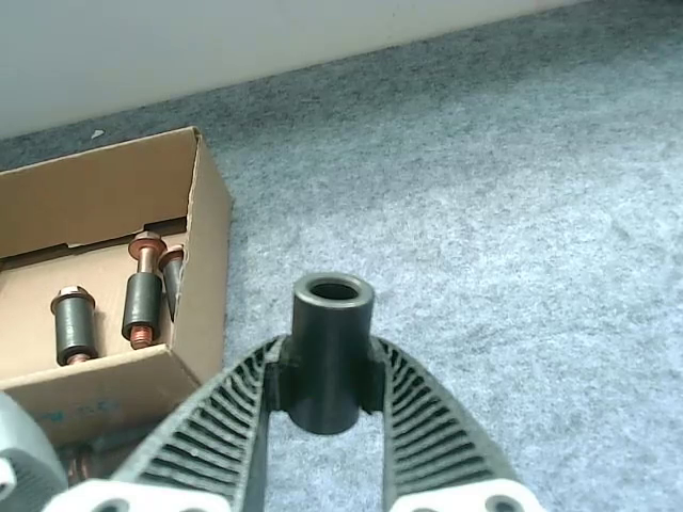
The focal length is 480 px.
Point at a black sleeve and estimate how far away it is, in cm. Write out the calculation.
Location: (334, 320)
Opposite edges: (330, 273), (330, 434)
Apparent size = 434 - 273 = 161 px
Physical size ~ 3.8 cm
Distance from the camera = focal length * physical size / apparent size = 480 * 3.8 / 161 = 11.3 cm
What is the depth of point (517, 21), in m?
0.408
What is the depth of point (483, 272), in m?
0.240
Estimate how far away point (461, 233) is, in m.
0.260
